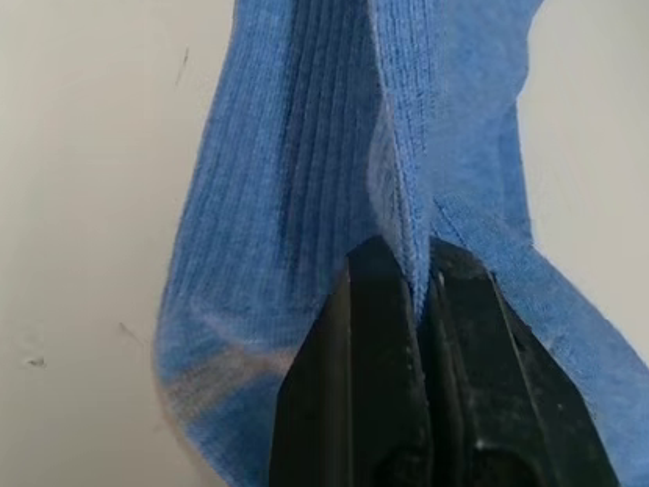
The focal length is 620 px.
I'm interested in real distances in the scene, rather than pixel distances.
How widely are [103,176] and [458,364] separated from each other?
10.0cm

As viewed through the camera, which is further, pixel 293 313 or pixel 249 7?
pixel 249 7

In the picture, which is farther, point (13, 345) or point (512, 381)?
point (13, 345)

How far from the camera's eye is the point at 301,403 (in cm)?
6.5

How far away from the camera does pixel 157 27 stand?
15.6 cm

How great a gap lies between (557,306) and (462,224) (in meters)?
0.028

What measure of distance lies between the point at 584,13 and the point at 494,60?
0.054 meters

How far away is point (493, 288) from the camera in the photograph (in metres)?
0.074

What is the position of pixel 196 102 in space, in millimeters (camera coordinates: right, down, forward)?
(-31, -34, 148)

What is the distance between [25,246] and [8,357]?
0.075 ft

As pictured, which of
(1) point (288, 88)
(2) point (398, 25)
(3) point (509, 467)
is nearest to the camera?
(3) point (509, 467)

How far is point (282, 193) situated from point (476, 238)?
41 mm

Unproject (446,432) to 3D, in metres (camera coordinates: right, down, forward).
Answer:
(0.012, 0.019, 0.064)

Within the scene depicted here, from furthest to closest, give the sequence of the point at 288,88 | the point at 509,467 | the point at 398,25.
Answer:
1. the point at 288,88
2. the point at 398,25
3. the point at 509,467

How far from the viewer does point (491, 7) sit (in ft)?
0.497

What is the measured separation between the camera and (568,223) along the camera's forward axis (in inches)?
5.91

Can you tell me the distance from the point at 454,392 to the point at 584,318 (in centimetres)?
8.3

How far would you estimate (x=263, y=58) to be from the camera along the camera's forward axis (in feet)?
0.479

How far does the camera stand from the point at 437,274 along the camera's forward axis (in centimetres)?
7.6

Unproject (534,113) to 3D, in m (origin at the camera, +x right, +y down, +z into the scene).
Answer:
(0.056, -0.035, 0.161)

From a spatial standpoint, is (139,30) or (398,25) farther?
(139,30)

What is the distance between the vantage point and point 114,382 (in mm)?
122

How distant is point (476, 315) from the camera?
0.232 ft
